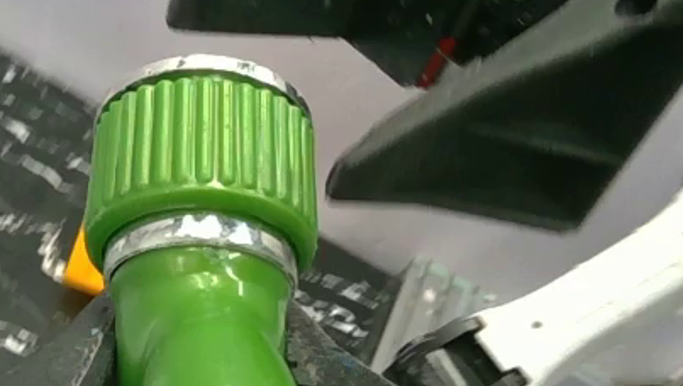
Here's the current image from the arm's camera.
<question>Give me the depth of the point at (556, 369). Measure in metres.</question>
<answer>0.503 m</answer>
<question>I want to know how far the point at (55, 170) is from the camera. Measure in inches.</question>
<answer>27.0 in</answer>
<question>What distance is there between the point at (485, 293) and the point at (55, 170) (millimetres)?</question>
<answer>486 mm</answer>
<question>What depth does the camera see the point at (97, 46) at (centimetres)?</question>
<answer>81.3 cm</answer>
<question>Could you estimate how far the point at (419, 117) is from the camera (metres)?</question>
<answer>0.176 m</answer>
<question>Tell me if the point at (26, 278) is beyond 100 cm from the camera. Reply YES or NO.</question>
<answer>NO</answer>
